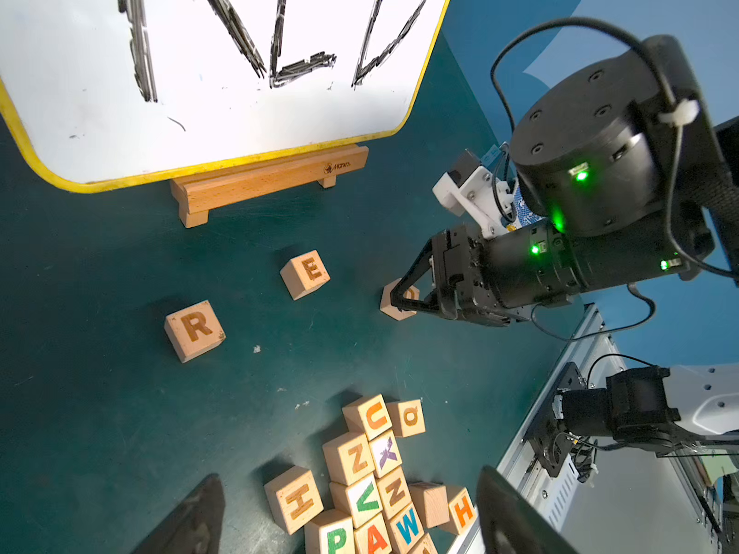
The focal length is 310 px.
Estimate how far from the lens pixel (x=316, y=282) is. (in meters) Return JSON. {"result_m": 0.277}
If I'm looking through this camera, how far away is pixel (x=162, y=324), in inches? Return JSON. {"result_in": 8.6}
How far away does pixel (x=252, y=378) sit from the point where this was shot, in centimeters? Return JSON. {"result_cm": 24.3}
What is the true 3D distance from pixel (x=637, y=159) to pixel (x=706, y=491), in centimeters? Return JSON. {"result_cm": 104.7}
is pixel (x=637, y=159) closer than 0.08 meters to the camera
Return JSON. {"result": false}
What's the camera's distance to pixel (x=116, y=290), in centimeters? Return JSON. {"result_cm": 20.8}
